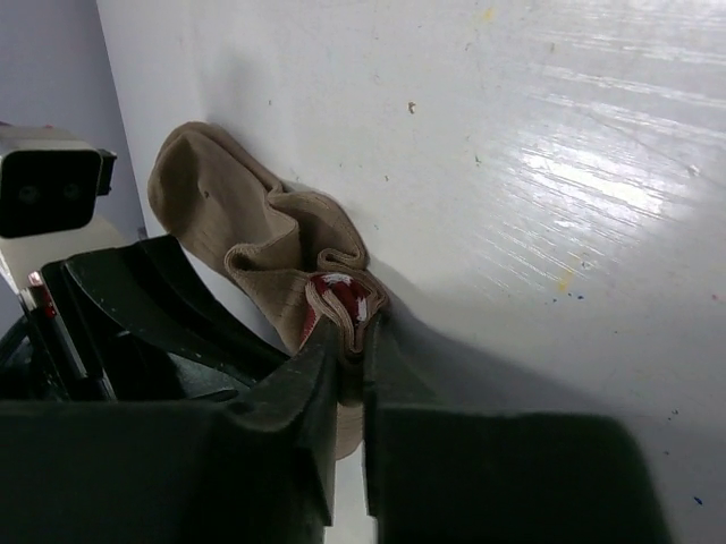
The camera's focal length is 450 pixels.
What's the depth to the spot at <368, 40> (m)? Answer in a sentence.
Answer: The distance between the lens and the spot at <368, 40> is 0.120 metres.
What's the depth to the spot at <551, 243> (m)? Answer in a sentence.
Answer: The distance between the lens and the spot at <551, 243> is 0.090 metres.
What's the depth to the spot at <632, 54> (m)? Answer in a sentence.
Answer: The distance between the lens and the spot at <632, 54> is 0.069 metres.
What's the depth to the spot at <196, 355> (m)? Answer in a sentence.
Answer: The distance between the lens and the spot at <196, 355> is 0.174 metres.
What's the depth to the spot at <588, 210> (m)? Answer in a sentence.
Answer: The distance between the lens and the spot at <588, 210> is 0.082 metres.
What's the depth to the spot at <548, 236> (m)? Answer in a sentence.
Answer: The distance between the lens and the spot at <548, 236> is 0.090 metres.
